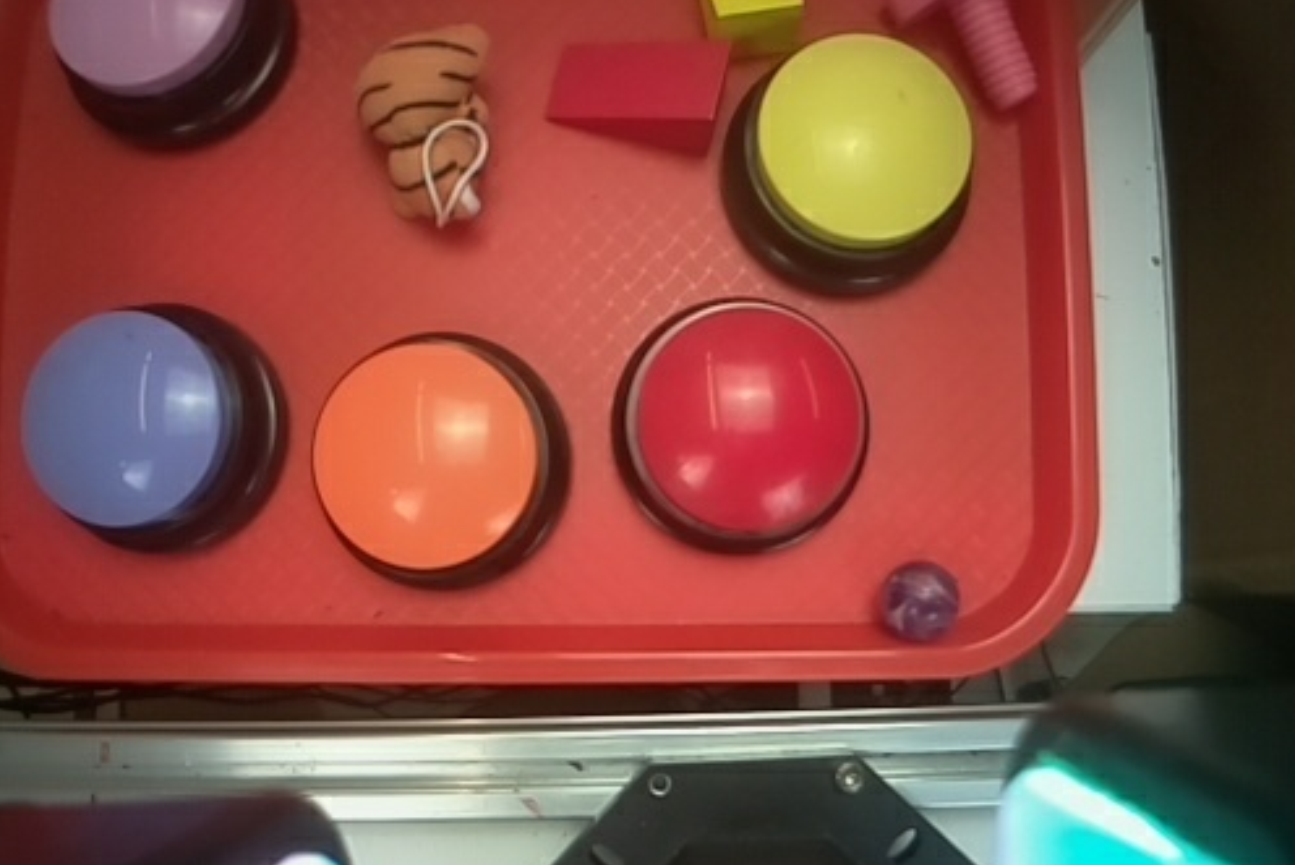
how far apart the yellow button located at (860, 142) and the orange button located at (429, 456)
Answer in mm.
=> 164
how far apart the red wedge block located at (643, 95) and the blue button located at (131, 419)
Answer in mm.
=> 195
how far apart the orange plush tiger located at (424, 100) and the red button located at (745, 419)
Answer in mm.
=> 146
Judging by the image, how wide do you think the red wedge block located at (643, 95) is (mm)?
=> 34
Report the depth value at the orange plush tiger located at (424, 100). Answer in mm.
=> 270
